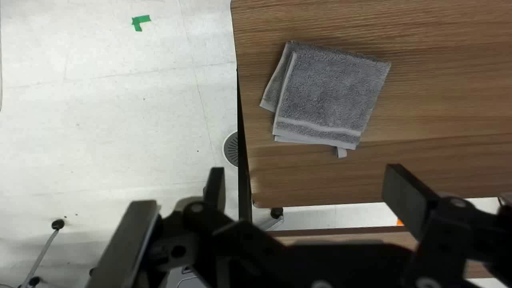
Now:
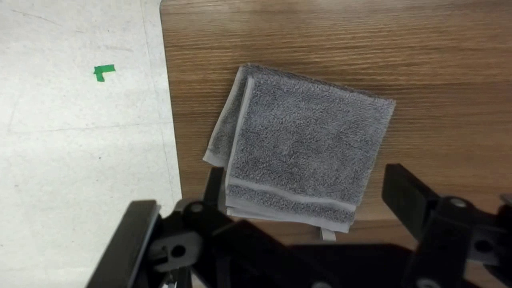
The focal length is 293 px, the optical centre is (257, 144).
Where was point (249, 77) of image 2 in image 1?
[293, 52]
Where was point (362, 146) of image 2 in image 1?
[367, 94]
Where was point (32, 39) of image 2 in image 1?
out of view
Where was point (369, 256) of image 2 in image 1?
on the gripper
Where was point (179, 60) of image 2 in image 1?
[243, 40]
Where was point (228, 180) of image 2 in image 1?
[276, 119]
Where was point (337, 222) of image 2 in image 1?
[348, 143]
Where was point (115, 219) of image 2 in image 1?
[161, 149]
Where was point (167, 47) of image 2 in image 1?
[235, 31]
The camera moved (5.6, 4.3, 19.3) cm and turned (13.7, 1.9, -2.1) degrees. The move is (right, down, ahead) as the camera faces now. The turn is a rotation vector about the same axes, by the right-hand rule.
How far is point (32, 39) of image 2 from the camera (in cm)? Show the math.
Match in image 1: out of view, so can't triangulate
Estimated depth ≈ 102.1 cm
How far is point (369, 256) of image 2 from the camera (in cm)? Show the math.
Match in image 1: it moves with the camera, so can't triangulate
Estimated depth ≈ 9.0 cm
